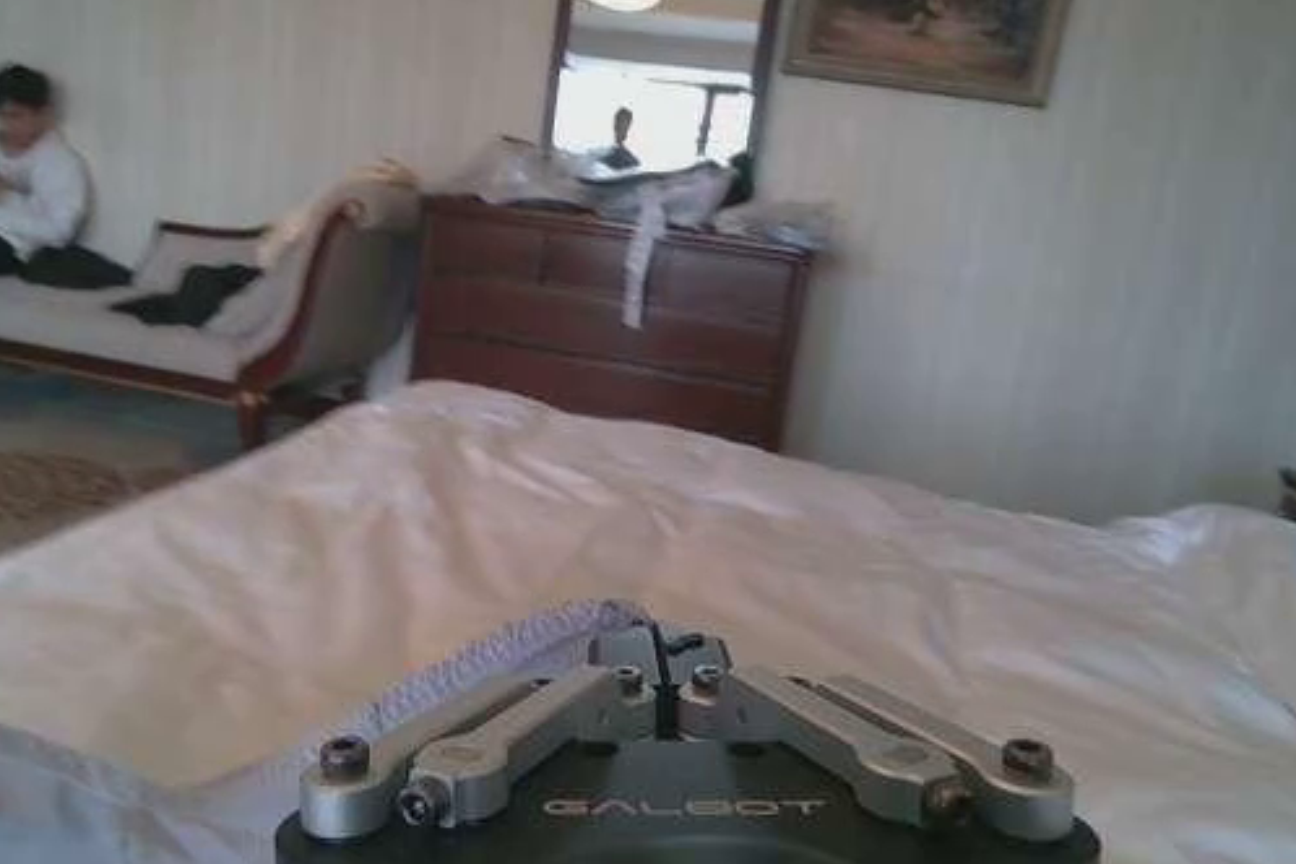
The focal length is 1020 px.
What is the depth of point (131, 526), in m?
0.890
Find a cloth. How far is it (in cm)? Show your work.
Position in the image: (42, 214)
Opposite edges: (4, 152), (30, 253)
Size in pixels = √((30 − 4)² + (253 − 152)²) = 104 px
Physical size ≈ 39.3 cm
Depth = focal length × physical size / size in pixels = 1020 × 39.3 / 104 = 385.4 cm
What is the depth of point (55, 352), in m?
3.166
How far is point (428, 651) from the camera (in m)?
0.742
